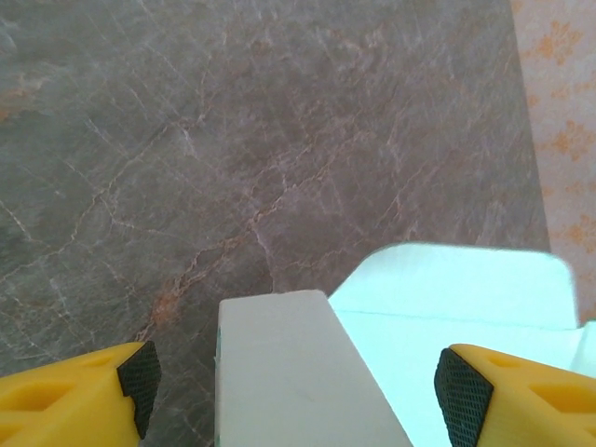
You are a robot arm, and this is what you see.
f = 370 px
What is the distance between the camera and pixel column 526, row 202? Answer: 48.8 cm.
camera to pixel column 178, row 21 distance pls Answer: 18.0 cm.
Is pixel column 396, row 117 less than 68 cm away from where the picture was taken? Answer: Yes.
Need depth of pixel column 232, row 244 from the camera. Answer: 19.3 cm.
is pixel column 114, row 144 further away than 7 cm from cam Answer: Yes.
